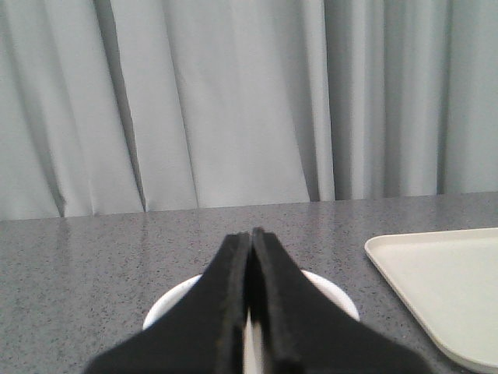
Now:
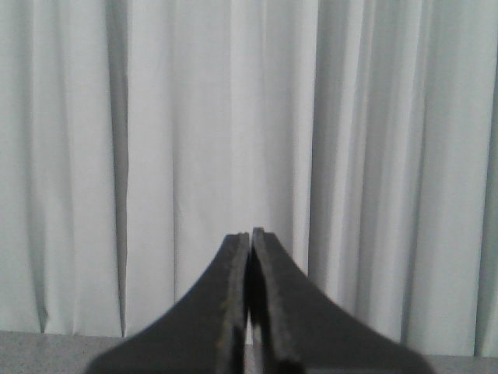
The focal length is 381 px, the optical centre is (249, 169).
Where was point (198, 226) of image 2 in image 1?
[204, 87]
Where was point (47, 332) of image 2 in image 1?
[67, 216]
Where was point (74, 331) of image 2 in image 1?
[93, 211]
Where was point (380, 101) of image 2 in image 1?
out of view
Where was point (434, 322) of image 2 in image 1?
[472, 160]
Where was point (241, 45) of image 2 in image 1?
out of view
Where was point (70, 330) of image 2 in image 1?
[89, 211]
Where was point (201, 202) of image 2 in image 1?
[203, 59]
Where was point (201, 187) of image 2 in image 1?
[200, 42]
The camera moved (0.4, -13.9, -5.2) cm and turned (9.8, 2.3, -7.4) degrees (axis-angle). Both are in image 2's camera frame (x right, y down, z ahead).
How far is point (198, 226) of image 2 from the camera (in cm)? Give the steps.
In image 1: (204, 87)
Lens distortion: small
Corrected for the turn = (204, 87) rotated by (-9.8, -2.3, 7.4) degrees = (196, 147)
Parallax in y = 147 - 226 = -79 px
Pixels from centre = 147 - 169 = -22 px
Depth = (focal length * move down - pixels from centre * move ahead) / parallax = (381 * (-13.9) - (-22) * (-5.2)) / (-79) = (-5295.9 - 114.4) / (-79) = -5410.3 / (-79) = 68.5 cm
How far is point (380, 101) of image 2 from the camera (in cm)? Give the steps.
In image 1: out of view, so can't triangulate
Depth ≈ 69.9 cm
